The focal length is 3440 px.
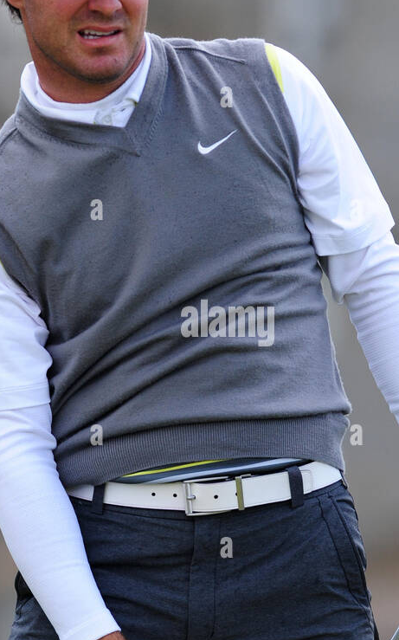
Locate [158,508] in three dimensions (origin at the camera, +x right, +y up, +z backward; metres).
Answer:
(-0.07, -0.30, -5.52)

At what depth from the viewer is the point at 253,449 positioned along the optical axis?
5501 millimetres

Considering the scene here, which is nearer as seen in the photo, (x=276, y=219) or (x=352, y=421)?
(x=276, y=219)

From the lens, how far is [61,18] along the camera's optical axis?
556 cm

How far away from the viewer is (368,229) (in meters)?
5.76

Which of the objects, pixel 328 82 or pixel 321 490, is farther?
pixel 328 82

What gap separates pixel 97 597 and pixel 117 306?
0.47 m

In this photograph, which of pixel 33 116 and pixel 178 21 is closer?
pixel 33 116

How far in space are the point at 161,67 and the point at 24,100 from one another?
0.24 m

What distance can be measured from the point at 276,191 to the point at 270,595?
0.68 meters

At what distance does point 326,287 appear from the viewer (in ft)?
85.4

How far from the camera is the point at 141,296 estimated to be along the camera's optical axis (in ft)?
18.0

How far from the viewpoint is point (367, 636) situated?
5.60m

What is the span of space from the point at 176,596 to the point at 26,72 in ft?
3.30

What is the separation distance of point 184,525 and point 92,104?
0.71 m

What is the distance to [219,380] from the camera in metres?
5.50

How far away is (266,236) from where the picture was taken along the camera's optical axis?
18.3 feet

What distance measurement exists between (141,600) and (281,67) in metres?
0.96

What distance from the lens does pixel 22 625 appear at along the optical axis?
5708mm

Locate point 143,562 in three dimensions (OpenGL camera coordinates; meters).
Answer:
(-0.09, -0.39, -5.52)

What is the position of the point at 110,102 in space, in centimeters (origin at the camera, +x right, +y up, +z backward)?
(-15, 35, -562)
